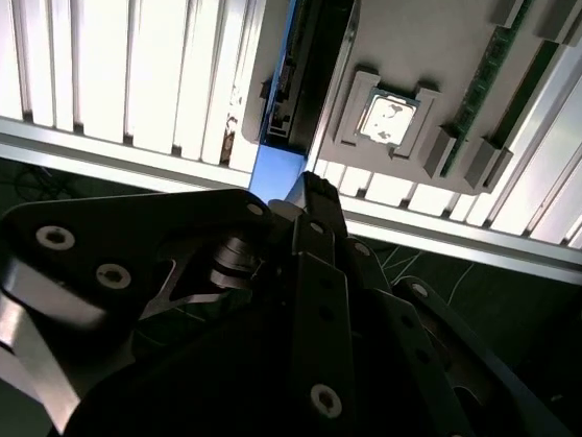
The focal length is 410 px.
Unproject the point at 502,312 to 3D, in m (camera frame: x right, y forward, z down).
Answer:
(0.812, 1.581, 0.362)

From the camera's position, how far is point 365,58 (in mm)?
295

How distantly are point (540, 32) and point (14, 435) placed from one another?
1750mm

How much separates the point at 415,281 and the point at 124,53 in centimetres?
27.6

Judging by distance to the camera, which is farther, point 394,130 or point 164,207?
point 394,130

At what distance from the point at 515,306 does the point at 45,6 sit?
1.71 m

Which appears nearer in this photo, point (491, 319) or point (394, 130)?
point (394, 130)

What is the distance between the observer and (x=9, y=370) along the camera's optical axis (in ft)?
0.27

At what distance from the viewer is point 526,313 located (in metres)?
1.59

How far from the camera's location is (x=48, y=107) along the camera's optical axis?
0.32 metres

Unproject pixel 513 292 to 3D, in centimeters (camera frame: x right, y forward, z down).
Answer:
(82.7, 152.8, 27.6)

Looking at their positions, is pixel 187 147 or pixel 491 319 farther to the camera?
pixel 491 319

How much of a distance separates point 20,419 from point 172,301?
1.72 metres

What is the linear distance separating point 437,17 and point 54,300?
0.973 feet

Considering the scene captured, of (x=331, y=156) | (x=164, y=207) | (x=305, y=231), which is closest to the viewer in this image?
(x=164, y=207)

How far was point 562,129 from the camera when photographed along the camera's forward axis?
0.33m

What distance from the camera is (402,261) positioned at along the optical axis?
1.45 meters

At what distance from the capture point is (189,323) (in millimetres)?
1547

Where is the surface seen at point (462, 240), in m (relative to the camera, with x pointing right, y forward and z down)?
(0.159, 0.385, 0.021)

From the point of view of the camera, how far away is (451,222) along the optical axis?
1.223 feet

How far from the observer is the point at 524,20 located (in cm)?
26.0

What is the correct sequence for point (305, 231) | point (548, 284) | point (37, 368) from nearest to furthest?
point (37, 368) < point (305, 231) < point (548, 284)

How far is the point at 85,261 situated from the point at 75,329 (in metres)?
0.01
